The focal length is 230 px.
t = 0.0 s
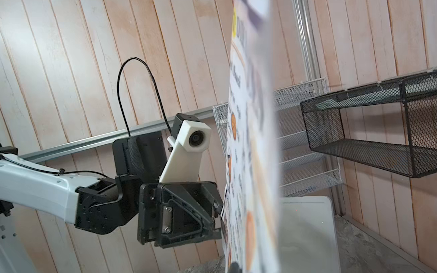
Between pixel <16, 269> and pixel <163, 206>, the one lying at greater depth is pixel <16, 269>.
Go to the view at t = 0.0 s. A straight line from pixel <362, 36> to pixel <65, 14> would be 0.800 meters long.
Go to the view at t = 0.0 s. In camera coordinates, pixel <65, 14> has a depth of 0.707 meters.
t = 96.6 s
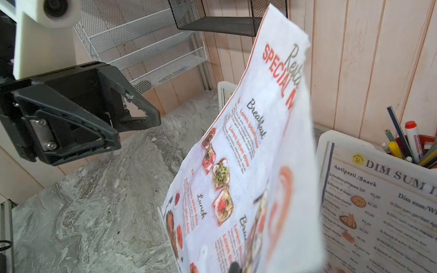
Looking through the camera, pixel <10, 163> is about 0.693 meters away.
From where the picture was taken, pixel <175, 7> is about 0.681 meters away.
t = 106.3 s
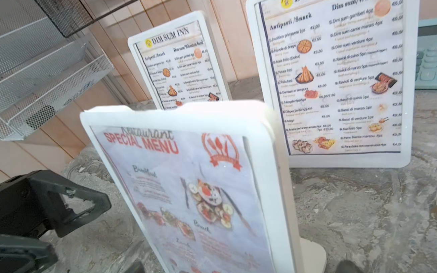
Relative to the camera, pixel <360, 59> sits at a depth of 0.242 meters.
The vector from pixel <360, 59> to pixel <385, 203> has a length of 0.157 meters.
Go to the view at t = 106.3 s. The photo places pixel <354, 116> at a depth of 0.268 meters.
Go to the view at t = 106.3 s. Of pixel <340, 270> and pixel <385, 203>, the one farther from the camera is pixel <385, 203>.
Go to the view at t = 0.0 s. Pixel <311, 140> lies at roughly 0.596 meters from the camera.
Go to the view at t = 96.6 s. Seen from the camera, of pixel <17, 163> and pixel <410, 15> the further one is pixel <17, 163>.
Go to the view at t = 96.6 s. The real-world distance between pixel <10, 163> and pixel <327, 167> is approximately 0.825 meters.
